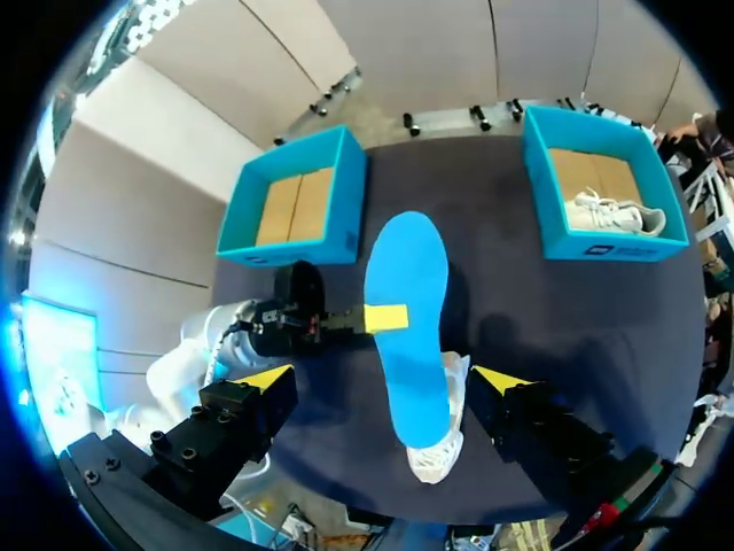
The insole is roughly 68 mm across.
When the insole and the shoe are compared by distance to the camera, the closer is the insole.
